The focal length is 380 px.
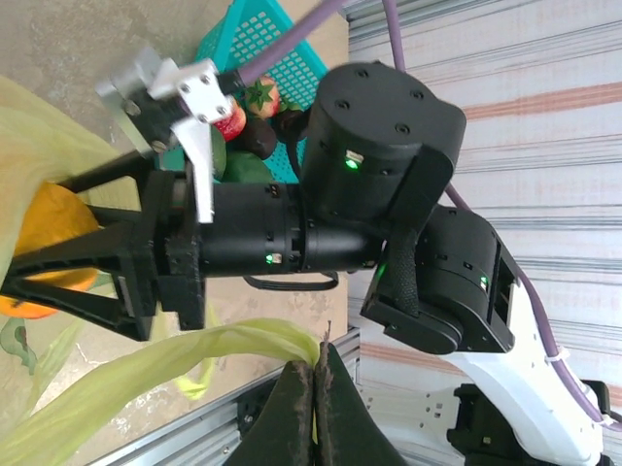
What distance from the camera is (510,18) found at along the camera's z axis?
0.727 metres

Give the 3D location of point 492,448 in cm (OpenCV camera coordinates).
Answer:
(18.5, 21.8, 37.5)

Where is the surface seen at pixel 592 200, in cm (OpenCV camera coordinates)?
(50.7, -5.3, 66.6)

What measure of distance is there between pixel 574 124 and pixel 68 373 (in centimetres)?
85.0

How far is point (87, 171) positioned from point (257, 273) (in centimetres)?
12.1

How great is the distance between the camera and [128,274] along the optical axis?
0.556ft

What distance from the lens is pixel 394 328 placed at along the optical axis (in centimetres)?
20.9

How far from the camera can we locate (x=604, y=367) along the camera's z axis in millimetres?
659

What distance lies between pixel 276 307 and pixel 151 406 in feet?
0.828

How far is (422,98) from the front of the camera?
17.2 cm

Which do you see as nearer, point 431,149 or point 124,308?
point 431,149

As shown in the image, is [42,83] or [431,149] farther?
[42,83]

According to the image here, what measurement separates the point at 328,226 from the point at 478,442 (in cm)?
32.8

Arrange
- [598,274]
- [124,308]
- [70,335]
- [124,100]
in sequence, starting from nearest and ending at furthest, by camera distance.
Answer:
[124,100]
[124,308]
[70,335]
[598,274]

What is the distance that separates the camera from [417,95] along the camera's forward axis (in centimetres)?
17.4

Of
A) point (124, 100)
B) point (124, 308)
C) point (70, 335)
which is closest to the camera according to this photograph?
point (124, 100)

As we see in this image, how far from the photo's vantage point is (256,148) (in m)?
0.526

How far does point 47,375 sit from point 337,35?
791 millimetres

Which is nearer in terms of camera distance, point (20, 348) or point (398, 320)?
point (398, 320)

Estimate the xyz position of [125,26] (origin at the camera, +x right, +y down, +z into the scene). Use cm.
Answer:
(-20.0, -22.5, 41.4)

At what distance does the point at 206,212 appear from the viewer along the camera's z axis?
19.1 centimetres

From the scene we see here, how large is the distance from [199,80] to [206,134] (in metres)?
0.030

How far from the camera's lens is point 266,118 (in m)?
0.563
